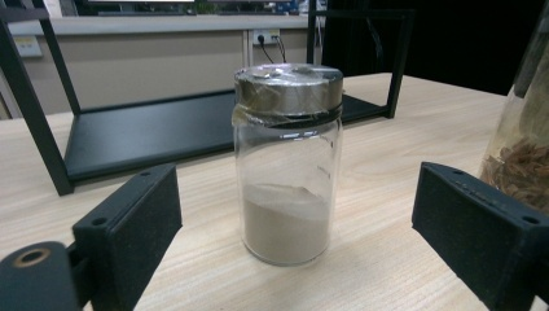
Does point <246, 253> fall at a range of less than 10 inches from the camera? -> Yes.
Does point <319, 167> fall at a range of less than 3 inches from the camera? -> No.
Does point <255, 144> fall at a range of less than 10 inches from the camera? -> Yes.
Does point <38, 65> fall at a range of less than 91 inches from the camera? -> Yes.
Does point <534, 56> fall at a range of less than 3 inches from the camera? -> No.
